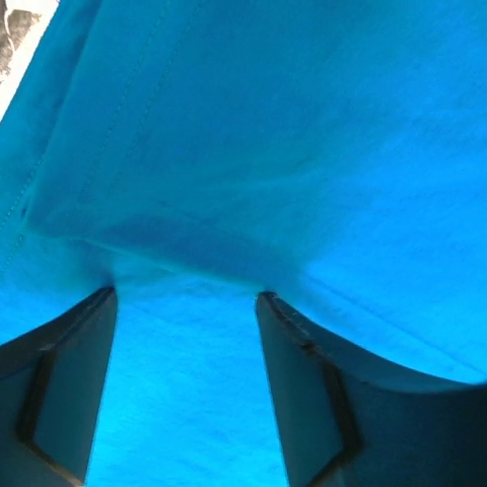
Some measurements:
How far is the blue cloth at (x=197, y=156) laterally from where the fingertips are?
right 0.4 centimeters
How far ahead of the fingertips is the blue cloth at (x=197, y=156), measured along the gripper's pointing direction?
around 1.6 centimeters
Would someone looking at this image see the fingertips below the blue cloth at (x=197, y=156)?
yes
